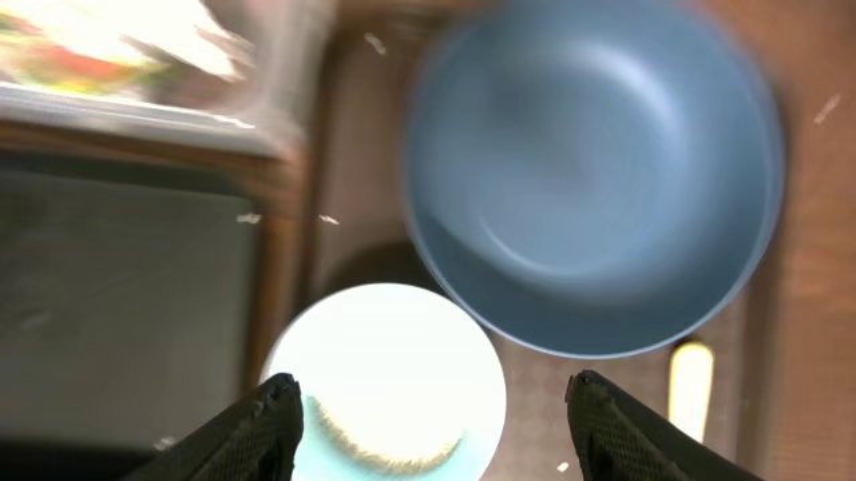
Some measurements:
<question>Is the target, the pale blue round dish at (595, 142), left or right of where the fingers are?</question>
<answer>Right</answer>
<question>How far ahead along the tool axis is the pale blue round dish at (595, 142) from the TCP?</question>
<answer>~0.208 m</answer>
